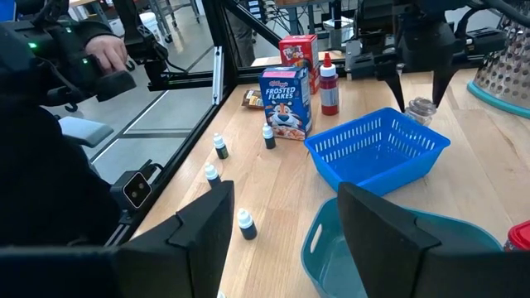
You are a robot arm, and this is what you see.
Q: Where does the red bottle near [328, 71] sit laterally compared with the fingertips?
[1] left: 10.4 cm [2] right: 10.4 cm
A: 2
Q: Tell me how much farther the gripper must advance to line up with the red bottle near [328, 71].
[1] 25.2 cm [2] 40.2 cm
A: 2
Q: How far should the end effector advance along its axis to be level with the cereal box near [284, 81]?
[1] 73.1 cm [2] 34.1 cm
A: 2
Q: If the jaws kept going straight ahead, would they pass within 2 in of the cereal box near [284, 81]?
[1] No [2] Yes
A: 2
